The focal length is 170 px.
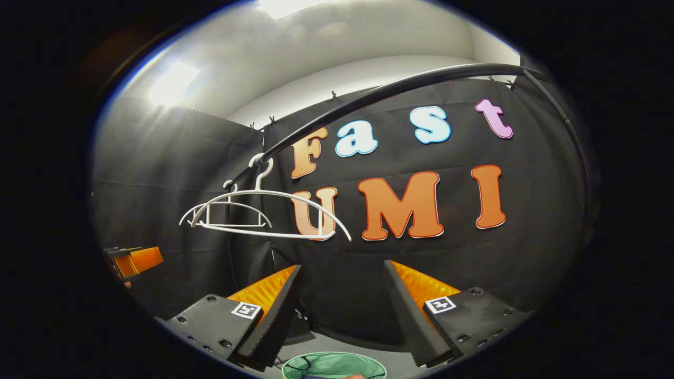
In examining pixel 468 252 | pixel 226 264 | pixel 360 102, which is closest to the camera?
pixel 360 102

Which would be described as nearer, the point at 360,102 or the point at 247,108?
the point at 360,102

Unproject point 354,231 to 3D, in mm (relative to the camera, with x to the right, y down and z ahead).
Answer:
(77, 219, 827)

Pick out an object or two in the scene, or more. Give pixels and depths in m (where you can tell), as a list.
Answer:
- green laundry hamper (334, 366)
- black rail (389, 92): 0.174 m

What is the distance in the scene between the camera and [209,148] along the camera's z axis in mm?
875

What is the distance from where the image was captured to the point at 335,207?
884 mm

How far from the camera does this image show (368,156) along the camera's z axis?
834mm

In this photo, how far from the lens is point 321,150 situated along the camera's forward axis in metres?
0.975

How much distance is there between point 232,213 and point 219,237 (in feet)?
0.663

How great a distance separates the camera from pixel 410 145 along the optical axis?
0.742m

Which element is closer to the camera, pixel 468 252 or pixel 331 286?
pixel 468 252

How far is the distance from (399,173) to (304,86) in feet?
6.216

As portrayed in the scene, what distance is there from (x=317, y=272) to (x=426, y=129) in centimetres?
110.2

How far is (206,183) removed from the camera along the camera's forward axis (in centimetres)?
83.5

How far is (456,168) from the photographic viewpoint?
62.7cm

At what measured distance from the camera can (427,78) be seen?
0.431ft

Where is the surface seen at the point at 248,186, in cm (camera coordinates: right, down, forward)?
(-62.9, -5.9, 106.2)

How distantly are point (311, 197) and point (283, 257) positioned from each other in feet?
1.810
